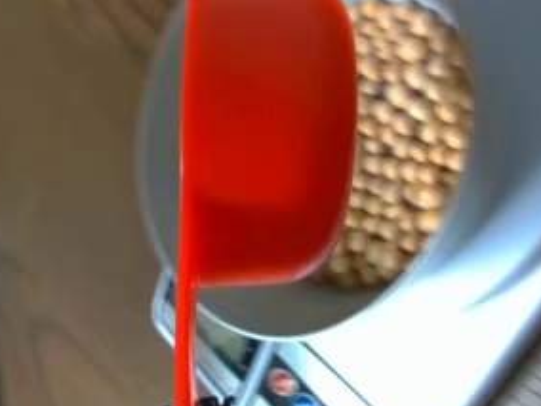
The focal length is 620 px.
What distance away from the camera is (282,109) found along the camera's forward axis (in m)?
0.101

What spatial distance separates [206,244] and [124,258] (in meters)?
0.278

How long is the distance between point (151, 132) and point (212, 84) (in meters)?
0.125

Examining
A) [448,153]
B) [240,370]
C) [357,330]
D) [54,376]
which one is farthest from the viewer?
[54,376]

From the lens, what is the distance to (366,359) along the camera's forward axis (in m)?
0.227

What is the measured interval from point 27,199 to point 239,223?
39.2 centimetres

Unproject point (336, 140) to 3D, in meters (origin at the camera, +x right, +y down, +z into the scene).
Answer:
(0.010, -0.010, 0.105)

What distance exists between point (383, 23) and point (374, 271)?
77 millimetres

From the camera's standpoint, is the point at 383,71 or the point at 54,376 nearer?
the point at 383,71

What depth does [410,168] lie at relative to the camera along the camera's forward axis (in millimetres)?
191

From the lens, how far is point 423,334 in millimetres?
212

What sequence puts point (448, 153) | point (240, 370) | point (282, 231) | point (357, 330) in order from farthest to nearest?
point (240, 370) > point (357, 330) > point (448, 153) > point (282, 231)

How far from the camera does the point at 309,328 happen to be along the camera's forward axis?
0.563ft

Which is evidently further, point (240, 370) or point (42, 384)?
point (42, 384)

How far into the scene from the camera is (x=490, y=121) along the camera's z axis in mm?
149

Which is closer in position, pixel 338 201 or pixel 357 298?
pixel 338 201

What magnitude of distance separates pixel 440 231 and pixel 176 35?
11.4 centimetres

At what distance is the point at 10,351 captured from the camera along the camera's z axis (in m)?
0.461

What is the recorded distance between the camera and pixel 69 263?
40.5 cm

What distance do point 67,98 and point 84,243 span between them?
101mm

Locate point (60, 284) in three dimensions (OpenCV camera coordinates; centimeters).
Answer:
(-14.6, 5.7, 41.1)

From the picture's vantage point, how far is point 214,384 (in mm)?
287

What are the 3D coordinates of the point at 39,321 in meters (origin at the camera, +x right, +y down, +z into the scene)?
(-0.170, 0.086, 0.431)
